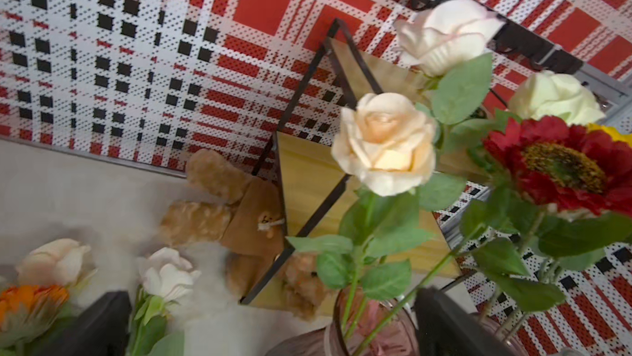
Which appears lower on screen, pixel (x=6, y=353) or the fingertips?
Pixel (x=6, y=353)
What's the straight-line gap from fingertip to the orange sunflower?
0.339 m
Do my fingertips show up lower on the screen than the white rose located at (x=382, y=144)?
Yes
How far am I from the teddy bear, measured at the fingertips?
0.390 m
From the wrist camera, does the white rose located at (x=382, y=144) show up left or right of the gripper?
Right
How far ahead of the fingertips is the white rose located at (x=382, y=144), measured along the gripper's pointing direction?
0.104 m
